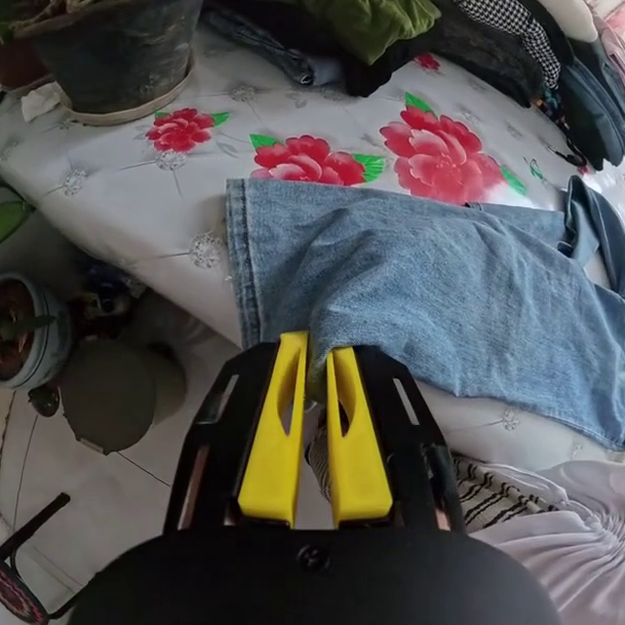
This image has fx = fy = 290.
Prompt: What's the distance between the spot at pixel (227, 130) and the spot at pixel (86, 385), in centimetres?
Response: Somewhere around 67.0 cm.

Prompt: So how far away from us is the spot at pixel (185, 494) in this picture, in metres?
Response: Roughly 0.059 m from the viewpoint.

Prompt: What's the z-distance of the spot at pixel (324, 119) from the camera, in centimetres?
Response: It's about 32.2 cm away.

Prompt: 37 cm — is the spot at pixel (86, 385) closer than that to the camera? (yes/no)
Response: no

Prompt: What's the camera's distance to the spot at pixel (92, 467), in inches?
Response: I'd say 34.0 in.

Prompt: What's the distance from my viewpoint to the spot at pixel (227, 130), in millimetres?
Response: Close to 294 mm.

